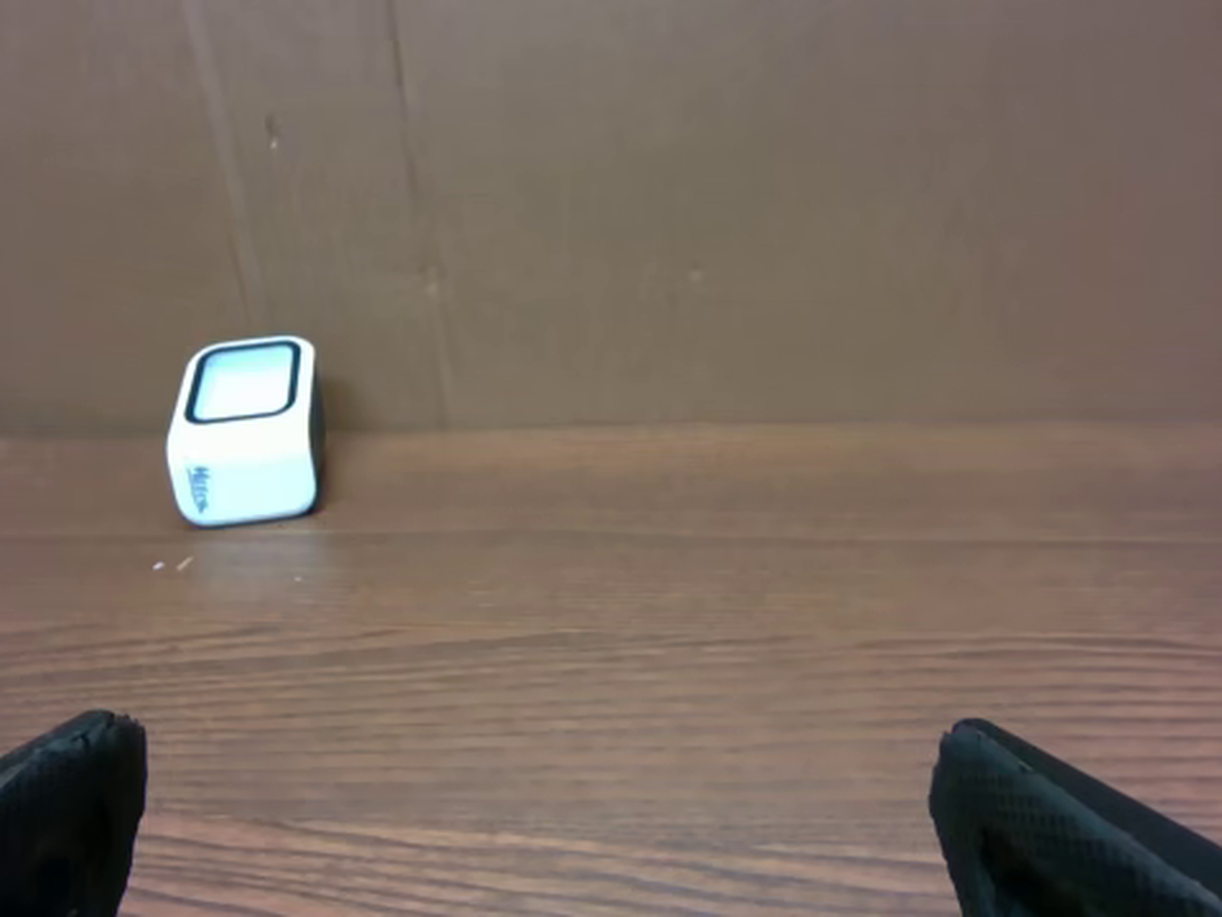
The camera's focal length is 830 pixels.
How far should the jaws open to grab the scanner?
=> 94 millimeters
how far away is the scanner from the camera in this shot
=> 518 millimeters
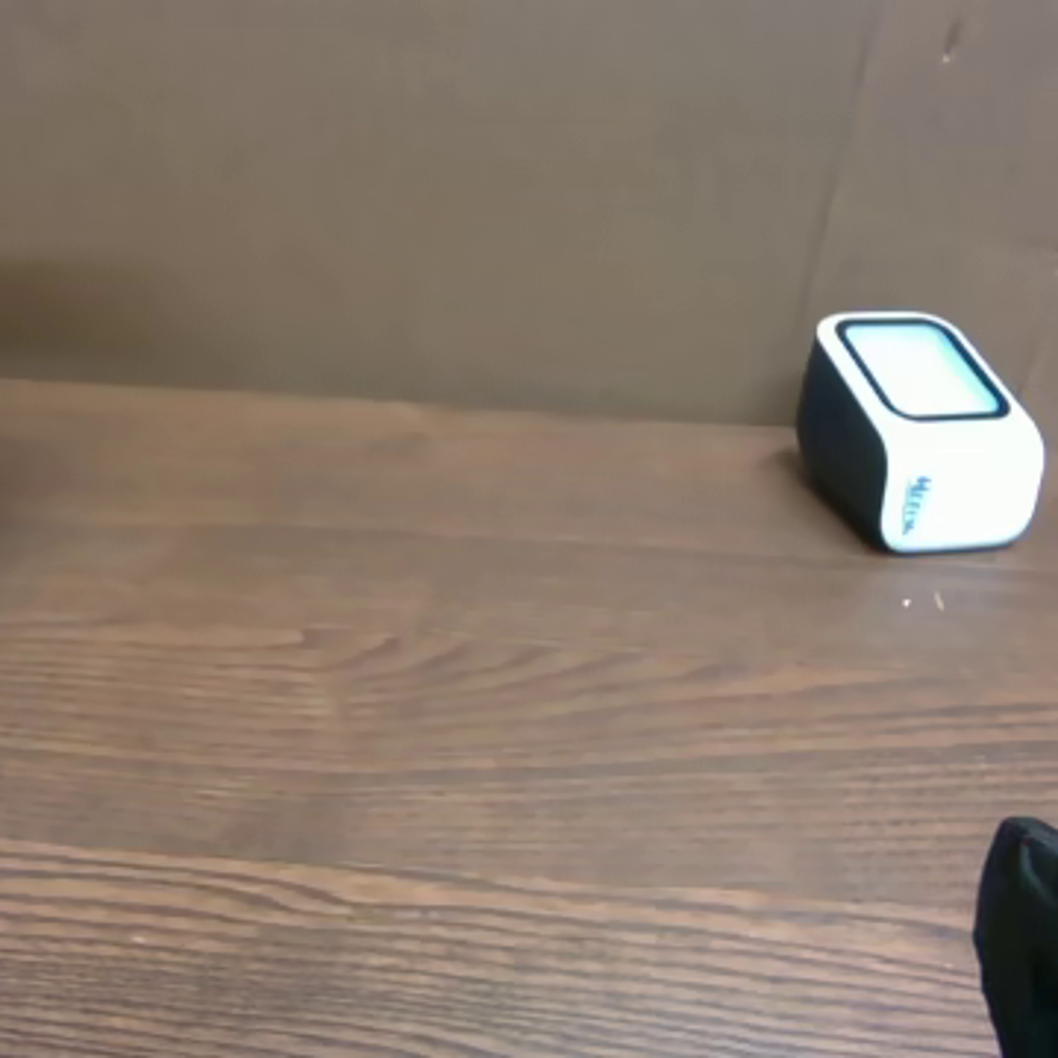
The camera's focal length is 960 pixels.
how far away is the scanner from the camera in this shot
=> 462 millimeters
